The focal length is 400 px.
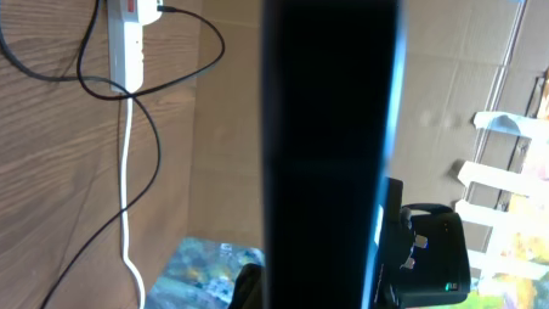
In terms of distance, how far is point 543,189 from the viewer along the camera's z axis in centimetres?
101.1

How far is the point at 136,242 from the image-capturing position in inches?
30.34

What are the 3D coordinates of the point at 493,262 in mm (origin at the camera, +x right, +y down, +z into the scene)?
(623, 306, 1089)

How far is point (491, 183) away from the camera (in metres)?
1.018

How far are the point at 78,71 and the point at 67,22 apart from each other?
58 millimetres

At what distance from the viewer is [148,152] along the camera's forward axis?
2.484 ft

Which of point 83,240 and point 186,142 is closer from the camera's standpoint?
point 83,240

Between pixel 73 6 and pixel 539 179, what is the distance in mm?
1103

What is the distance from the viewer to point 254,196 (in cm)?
109.7

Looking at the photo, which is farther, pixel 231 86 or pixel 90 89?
pixel 231 86

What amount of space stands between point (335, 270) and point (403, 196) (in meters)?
1.062

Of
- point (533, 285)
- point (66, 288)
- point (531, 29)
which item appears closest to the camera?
point (66, 288)

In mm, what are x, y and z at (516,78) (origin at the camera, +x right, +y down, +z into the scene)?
(594, -186, 932)

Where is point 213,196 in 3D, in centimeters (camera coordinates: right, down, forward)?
(-16.9, 11.6, 111.0)

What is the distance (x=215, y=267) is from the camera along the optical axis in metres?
1.179

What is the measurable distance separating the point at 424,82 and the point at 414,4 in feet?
0.610

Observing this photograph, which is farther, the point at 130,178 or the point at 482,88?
the point at 482,88

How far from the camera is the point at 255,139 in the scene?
1048mm

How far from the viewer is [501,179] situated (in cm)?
101.2

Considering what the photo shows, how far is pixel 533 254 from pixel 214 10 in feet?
3.565

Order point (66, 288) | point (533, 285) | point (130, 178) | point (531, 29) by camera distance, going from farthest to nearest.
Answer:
point (533, 285), point (531, 29), point (130, 178), point (66, 288)

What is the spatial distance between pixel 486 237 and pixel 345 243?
119.3 cm

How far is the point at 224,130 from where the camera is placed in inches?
41.42
